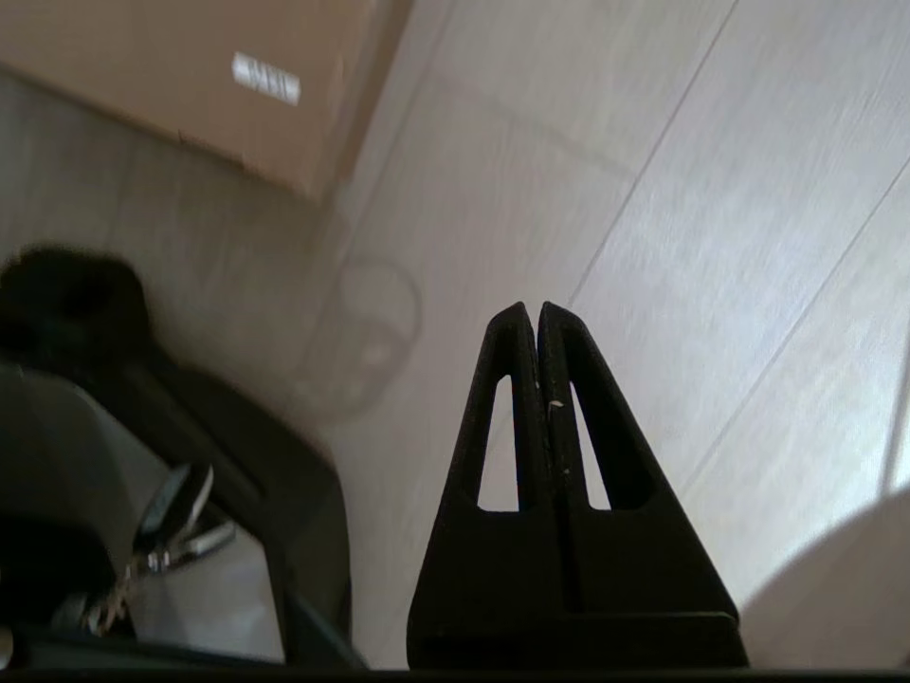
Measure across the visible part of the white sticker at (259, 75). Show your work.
Physical size ~ 4.3 cm
Endpoints: (232, 65), (300, 92)
Size in pixels = sqrt((300 - 232)**2 + (92 - 65)**2) = 73 px
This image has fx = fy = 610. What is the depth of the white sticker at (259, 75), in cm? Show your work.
Depth = focal length * physical size / size in pixels = 610 * 4.3 / 73 = 35.9 cm
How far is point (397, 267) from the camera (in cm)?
56.3
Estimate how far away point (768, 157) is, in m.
0.520
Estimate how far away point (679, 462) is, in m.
0.630
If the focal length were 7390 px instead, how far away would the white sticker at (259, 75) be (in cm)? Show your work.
Depth = focal length * physical size / size in pixels = 7390 * 4.3 / 73 = 435.3 cm
